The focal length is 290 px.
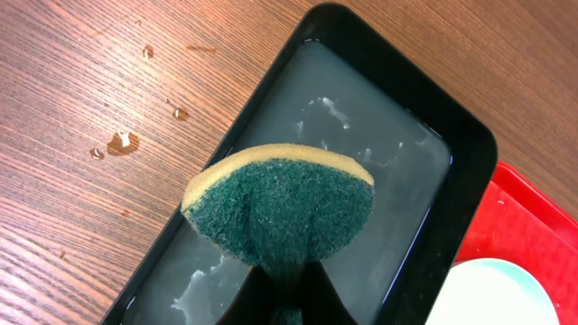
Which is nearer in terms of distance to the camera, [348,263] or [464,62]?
[348,263]

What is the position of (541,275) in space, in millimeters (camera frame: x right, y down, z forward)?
(252, 113, 291)

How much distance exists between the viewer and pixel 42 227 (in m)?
0.178

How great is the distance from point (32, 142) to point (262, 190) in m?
0.180

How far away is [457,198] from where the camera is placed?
0.237m

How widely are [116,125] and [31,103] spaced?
0.160 feet

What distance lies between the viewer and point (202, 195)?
0.268 feet

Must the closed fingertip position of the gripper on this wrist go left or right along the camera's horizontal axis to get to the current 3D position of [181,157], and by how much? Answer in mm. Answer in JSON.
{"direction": "left", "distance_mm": 73}

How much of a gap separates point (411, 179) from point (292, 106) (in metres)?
0.120

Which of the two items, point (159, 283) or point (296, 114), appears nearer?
point (159, 283)

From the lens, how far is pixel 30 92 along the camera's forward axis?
0.588 ft

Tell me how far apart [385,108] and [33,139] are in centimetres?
24.9

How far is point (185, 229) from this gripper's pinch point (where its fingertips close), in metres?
0.124

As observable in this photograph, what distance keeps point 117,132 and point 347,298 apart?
207 mm

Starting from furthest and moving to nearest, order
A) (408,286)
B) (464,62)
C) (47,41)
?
(464,62)
(408,286)
(47,41)

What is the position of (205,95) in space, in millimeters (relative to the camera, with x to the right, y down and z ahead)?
(-60, -49, 209)

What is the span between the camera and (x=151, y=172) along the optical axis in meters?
0.196

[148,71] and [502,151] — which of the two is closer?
[148,71]

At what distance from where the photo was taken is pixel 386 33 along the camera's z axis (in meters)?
0.255

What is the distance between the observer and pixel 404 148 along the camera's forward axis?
250 mm

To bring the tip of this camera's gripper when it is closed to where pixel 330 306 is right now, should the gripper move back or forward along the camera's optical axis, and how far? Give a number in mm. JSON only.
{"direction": "back", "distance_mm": 34}

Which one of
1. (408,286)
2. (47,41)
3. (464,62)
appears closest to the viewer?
(47,41)

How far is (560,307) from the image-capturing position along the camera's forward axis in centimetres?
29.6

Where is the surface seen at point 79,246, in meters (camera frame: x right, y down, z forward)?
(-0.132, 0.053, 0.183)

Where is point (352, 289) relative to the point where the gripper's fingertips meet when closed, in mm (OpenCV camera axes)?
(51, 66, 136)

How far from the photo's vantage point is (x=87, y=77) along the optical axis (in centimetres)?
18.8

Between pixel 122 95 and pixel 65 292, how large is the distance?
0.425ft
